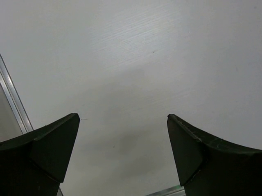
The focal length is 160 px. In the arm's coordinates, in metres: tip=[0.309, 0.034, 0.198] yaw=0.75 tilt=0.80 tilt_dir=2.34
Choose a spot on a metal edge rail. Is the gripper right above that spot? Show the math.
Metal edge rail: pixel (12, 98)
Going straight down, the gripper lands at: (127, 99)
Offset right in the picture ≈ -0.256 m
Offset up in the picture ≈ 0.004 m
Picture right, in the arm's axes = (cos(yaw), sin(yaw)) = (cos(0.75), sin(0.75)) = (0.732, 0.682)
Picture up, in the arm's axes = (-sin(yaw), cos(yaw)) = (-0.682, 0.732)
Move = offset right × picture right + offset up × picture up = -0.256 × (0.732, 0.682) + 0.004 × (-0.682, 0.732) = (-0.190, -0.172) m
Goal = tip + move = (0.309, 0.034) + (-0.190, -0.172) = (0.119, -0.138) m
Length of the move = √((-0.190)² + (-0.172)²) = 0.256 m
Lined up (within 0.02 m)? 0.256 ≥ 0.02, so no
